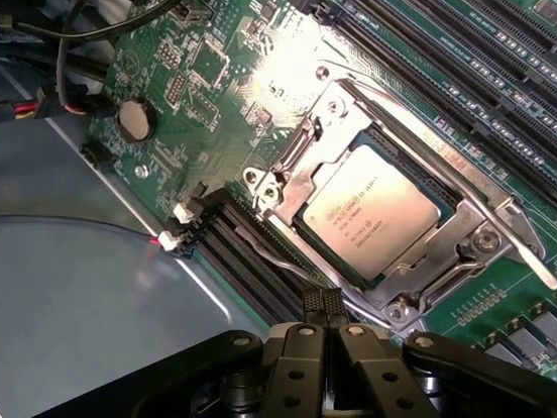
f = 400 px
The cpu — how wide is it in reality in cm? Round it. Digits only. 4
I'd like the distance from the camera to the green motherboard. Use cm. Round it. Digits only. 17
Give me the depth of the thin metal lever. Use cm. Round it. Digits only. 13
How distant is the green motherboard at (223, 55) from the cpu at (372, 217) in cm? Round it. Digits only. 9
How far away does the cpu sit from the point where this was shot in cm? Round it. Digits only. 15
